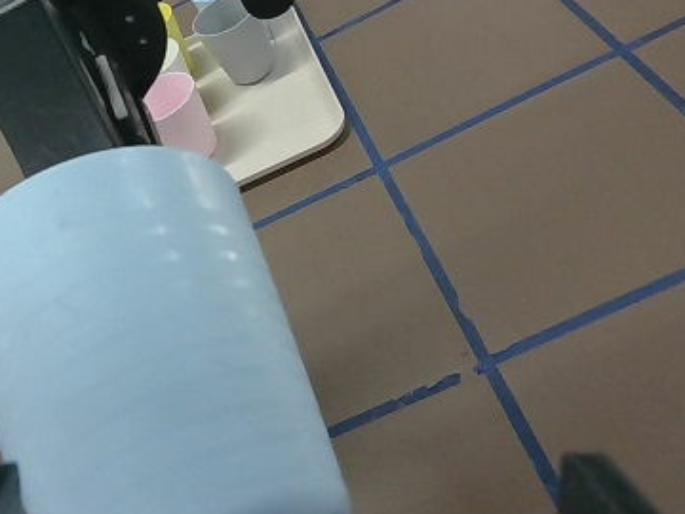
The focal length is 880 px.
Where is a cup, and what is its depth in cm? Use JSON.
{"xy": [231, 33], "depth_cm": 97.7}
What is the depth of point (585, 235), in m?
0.677
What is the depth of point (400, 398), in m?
0.647
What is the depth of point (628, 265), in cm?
64.2
